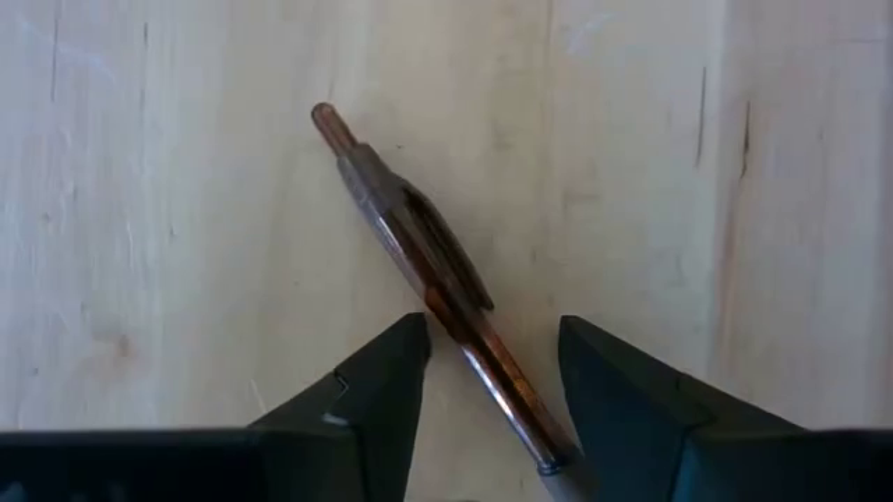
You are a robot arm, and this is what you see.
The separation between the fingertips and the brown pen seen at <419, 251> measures 2.8 centimeters.
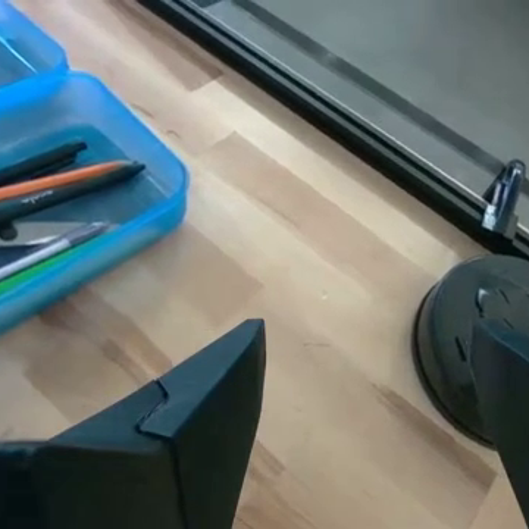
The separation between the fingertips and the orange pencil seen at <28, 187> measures 28.5 centimeters.
